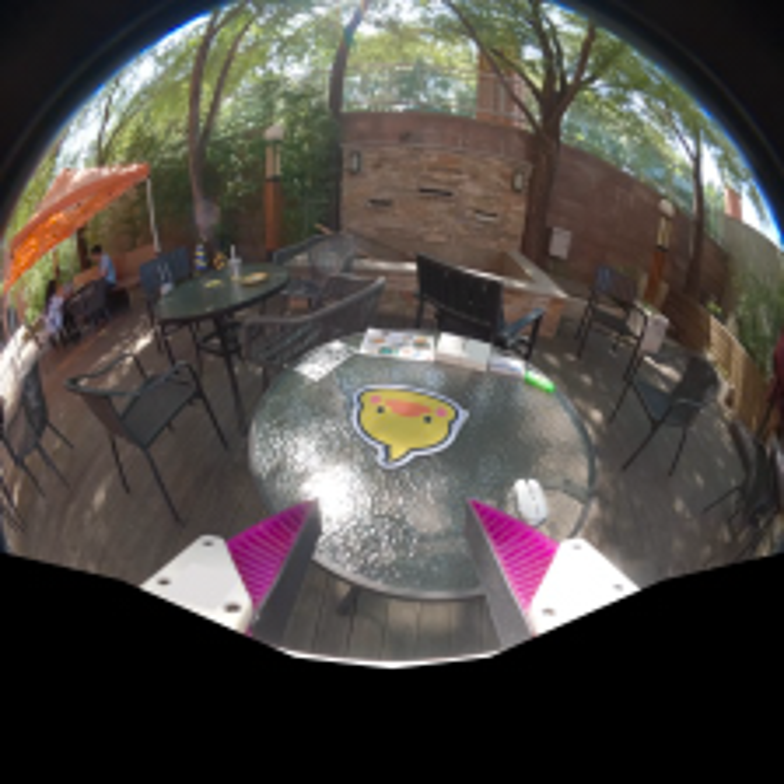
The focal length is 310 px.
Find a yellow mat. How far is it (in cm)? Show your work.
Pixel: (407, 425)
Edge pixels: (355, 427), (460, 427)
Size in pixels = 460 - 355 = 105 px
True size ≈ 22.3 cm
Depth = focal length · true size / size in pixels = 310 · 22.3 / 105 = 65.8 cm
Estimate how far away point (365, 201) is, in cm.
366.9
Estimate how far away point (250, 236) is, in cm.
357.6
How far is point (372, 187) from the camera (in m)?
3.535
